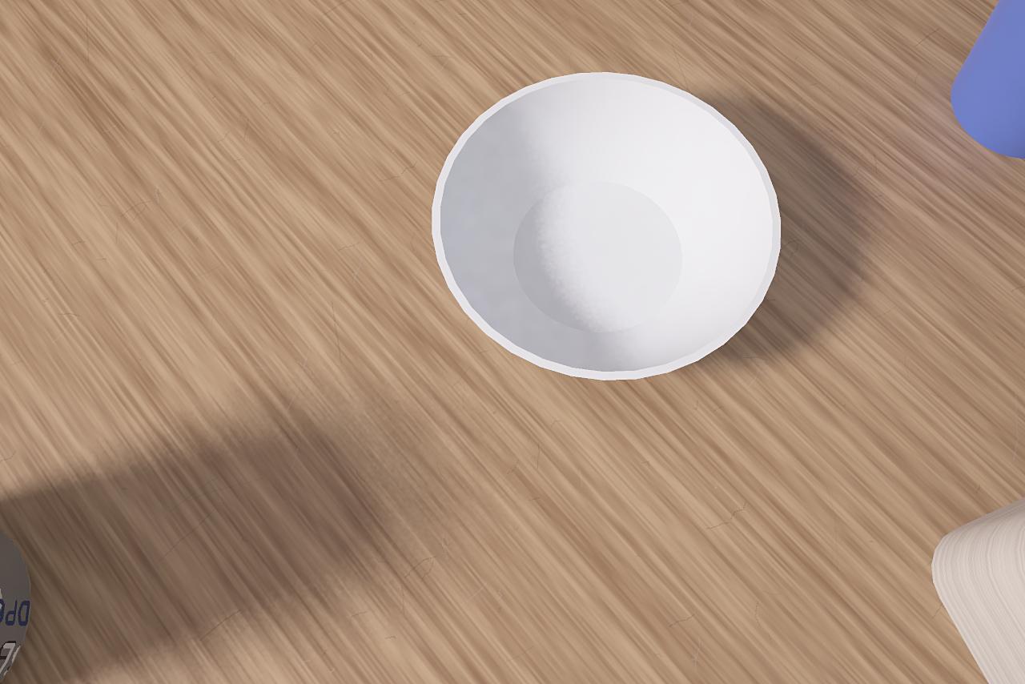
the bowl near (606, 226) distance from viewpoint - 12.7 inches
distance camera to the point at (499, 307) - 11.7 inches
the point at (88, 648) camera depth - 10.7 inches
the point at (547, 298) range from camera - 12.3 inches
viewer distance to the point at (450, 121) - 13.6 inches
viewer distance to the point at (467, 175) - 12.0 inches
